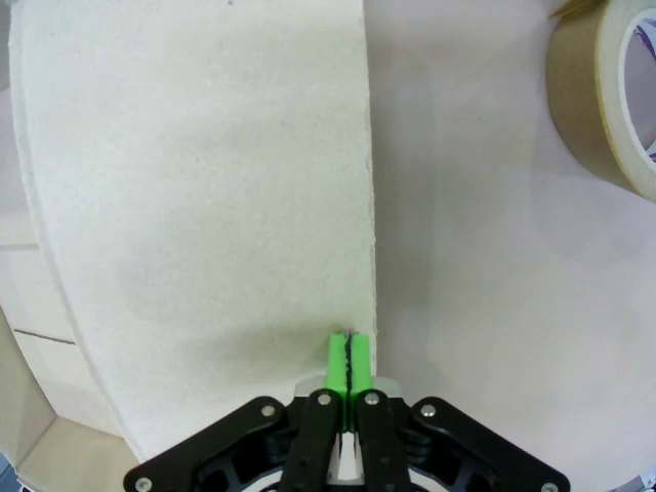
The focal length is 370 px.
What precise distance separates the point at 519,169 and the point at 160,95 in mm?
168

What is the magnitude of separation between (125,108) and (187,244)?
0.05 meters

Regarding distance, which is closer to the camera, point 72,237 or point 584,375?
point 72,237

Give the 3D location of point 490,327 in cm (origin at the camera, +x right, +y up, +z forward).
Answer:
(10.0, -4.5, 20.8)

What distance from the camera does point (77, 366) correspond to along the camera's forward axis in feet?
0.87

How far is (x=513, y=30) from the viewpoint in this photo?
14.1 centimetres

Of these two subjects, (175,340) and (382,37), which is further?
(382,37)

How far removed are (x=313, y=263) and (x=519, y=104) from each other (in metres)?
0.13

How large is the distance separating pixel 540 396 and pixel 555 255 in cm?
11.6

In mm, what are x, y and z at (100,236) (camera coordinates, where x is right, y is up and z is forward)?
(-80, 7, 111)

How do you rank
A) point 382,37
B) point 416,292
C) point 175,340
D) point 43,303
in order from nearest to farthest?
1. point 175,340
2. point 382,37
3. point 416,292
4. point 43,303

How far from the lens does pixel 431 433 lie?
87mm

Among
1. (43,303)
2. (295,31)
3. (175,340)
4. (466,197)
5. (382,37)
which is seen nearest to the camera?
(295,31)

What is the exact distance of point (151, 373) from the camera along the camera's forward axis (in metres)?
0.13

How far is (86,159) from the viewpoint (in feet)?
0.33

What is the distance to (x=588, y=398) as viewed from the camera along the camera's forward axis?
22.5cm

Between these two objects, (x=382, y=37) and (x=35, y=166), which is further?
(x=382, y=37)

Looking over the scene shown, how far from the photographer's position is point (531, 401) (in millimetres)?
229

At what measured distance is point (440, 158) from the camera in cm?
17.3

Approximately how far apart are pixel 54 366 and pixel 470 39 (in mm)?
418

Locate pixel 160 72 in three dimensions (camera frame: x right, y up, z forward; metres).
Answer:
(-0.052, 0.056, 0.095)

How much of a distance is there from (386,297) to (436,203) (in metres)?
0.06

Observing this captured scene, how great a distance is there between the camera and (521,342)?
0.21 meters
